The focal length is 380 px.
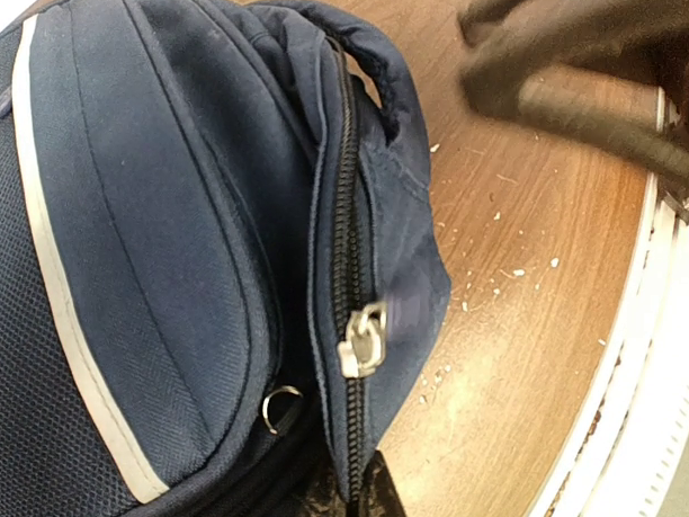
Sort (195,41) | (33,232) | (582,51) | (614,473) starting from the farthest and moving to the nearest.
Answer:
(614,473) → (195,41) → (33,232) → (582,51)

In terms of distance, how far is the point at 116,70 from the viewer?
10.6 centimetres

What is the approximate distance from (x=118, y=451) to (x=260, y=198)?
0.265ft

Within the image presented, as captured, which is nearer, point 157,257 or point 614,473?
point 157,257

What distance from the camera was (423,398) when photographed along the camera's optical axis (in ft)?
0.670

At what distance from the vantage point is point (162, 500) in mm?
72

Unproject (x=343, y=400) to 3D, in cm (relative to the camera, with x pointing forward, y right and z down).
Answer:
(7.2, 0.0, 2.8)

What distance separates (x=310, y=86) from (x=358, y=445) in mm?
94

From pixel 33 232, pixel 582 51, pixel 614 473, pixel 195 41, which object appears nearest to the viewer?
pixel 582 51

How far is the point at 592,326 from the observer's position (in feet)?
0.744

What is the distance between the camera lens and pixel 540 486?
0.191 meters

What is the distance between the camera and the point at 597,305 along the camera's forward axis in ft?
0.760

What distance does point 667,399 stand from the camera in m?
0.212

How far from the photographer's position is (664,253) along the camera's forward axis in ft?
0.830

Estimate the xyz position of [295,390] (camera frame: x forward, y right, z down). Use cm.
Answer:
(9.4, -1.3, 3.4)

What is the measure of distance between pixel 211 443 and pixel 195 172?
2.79 inches

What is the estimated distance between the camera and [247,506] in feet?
0.280

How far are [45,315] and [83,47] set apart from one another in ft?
0.339

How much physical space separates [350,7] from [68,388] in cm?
35.2

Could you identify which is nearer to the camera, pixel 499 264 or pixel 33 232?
pixel 33 232

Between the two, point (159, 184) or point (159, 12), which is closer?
point (159, 184)

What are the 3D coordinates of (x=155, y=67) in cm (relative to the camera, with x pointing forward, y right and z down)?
(10.9, -6.5, -6.7)

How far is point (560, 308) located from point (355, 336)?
0.211 metres
